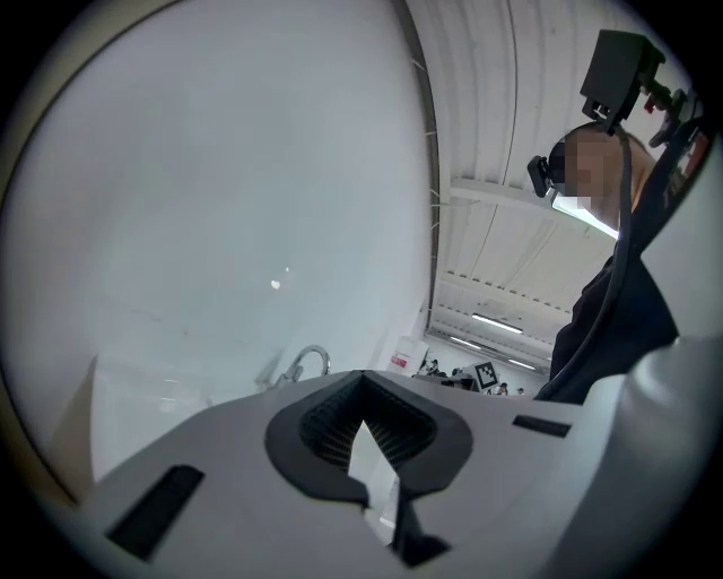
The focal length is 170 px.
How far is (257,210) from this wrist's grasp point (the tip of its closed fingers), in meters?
0.44

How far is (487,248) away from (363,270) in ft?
7.23

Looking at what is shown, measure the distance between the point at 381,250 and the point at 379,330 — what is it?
74.2 centimetres

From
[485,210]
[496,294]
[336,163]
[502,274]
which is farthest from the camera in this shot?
[496,294]

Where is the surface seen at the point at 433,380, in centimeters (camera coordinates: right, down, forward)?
(15.2, 19.8, 32.8)

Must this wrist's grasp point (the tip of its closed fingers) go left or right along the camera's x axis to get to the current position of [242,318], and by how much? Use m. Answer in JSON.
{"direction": "left", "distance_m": 0.334}

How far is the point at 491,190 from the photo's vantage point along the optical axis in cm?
126.3

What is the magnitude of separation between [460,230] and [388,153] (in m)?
1.81

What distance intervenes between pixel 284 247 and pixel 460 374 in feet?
1.87

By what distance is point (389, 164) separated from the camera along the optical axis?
0.79m

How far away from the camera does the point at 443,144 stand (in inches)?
42.57

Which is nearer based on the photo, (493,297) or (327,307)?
(327,307)

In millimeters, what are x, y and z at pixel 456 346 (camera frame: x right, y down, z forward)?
(3802, 2314, 6179)

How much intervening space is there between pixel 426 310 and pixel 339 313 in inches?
183.29

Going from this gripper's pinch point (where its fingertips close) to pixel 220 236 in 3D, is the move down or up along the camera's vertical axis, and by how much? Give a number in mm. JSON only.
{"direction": "up", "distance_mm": 170}

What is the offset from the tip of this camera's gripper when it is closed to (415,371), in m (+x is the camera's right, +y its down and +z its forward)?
(0.433, 0.640, 1.211)

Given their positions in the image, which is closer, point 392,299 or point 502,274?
point 392,299

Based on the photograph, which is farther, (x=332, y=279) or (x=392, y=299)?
(x=392, y=299)

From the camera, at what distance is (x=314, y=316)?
0.66 meters

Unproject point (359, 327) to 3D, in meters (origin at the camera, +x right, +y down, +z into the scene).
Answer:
(-0.020, 0.244, 1.076)

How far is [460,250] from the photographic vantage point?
7.985 ft

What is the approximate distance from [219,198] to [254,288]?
0.24 metres

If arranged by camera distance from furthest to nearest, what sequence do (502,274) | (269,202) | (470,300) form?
(470,300) → (502,274) → (269,202)

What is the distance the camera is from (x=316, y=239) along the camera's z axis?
1.826 feet

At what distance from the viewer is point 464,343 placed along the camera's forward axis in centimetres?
587.1

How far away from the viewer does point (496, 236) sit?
1.84m

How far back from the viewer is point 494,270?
239.4 centimetres
